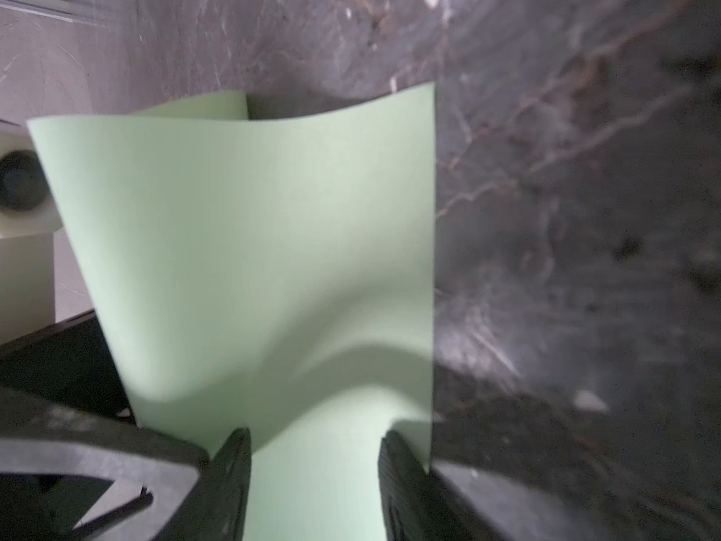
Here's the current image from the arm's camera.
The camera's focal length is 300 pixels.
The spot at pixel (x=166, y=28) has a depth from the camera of 15.6 cm.
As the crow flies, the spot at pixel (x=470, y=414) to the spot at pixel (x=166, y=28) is 22.3 cm.
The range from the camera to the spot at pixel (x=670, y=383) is 5.2 cm.
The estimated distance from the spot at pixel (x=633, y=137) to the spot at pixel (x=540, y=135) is 1.1 cm.
